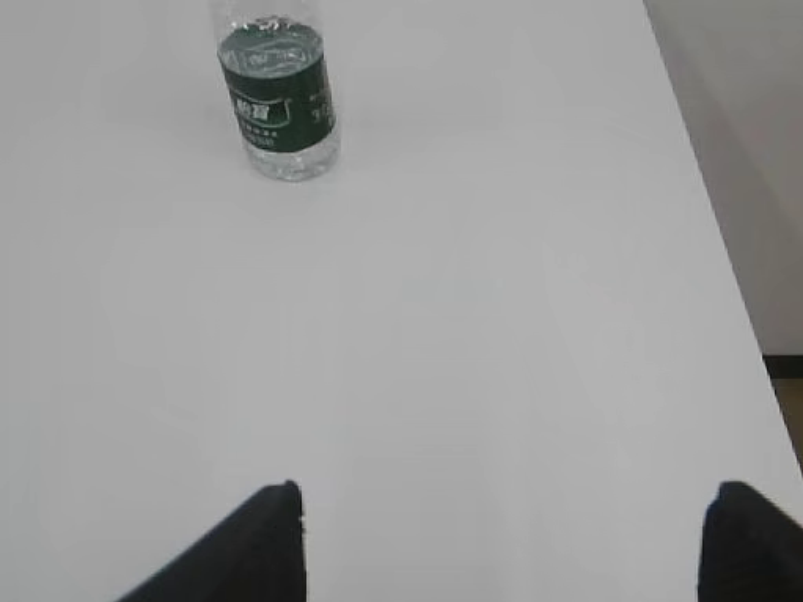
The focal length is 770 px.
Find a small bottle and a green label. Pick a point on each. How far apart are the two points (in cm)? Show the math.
Small bottle: at (271, 47), depth ≈ 41.5 cm
Green label: at (285, 113), depth ≈ 44.1 cm
Gap in the image plane ≈ 2.7 cm
Depth gap = 44.1 − 41.5 = 2.6 cm
Distance = √(gap in the image plane² + depth gap²) = √(2.7² + 2.6²) = 3.7 cm
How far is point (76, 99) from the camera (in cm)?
50.5
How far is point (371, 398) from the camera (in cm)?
39.6
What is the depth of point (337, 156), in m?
0.494
